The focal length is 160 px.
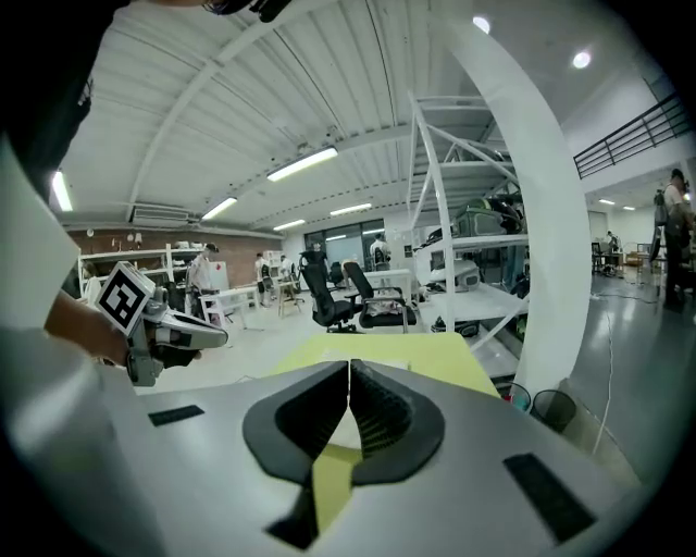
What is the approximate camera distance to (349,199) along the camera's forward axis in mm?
4360

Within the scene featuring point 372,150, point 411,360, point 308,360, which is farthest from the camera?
point 372,150

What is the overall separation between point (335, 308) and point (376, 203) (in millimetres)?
3850

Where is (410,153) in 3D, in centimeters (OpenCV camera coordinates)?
(113.2, -235.2, 251.1)

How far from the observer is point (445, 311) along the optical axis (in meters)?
0.928

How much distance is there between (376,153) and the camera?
2.520 metres

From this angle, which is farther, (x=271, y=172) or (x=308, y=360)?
(x=271, y=172)

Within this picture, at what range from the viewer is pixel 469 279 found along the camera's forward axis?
1183mm

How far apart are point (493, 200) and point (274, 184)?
3.766 meters

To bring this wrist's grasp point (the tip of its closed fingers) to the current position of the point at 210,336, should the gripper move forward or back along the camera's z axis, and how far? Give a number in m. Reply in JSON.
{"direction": "forward", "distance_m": 0.077}

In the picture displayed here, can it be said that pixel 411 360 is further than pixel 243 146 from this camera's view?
No

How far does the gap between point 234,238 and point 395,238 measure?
525.2 centimetres

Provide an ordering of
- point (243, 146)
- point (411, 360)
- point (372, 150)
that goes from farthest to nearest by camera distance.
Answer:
point (372, 150), point (243, 146), point (411, 360)

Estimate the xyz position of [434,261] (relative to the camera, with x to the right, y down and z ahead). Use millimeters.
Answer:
(2687, -594, 4851)

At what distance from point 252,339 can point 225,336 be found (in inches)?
102.92

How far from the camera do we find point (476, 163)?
2.088ft

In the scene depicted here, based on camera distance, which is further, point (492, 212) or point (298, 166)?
point (298, 166)

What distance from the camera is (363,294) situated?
145.0 centimetres

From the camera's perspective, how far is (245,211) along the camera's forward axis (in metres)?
4.058

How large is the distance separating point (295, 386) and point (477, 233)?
1074 mm

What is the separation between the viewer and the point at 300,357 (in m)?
0.531

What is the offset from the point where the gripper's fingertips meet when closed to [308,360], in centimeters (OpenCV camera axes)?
(-13.1, 21.6, 40.3)

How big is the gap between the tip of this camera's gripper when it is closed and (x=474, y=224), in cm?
104.4

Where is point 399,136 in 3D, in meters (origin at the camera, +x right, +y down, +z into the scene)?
(0.704, -2.026, 1.824)

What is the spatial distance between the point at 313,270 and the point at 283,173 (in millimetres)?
1766

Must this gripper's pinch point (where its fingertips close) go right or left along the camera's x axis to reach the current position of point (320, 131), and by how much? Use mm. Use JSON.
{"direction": "left", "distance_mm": 403}

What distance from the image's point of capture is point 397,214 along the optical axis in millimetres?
4657
